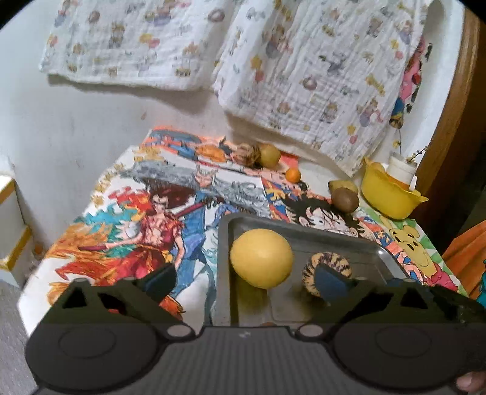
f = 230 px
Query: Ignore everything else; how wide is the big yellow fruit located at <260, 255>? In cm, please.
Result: 5.7 centimeters.
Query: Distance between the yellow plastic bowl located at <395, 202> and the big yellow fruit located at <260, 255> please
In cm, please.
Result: 47.0 centimeters.
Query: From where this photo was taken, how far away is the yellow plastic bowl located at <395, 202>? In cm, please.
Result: 47.6 centimeters.
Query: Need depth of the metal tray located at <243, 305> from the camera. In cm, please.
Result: 19.2 centimeters.
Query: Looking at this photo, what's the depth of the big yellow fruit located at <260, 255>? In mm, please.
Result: 188 millimeters.
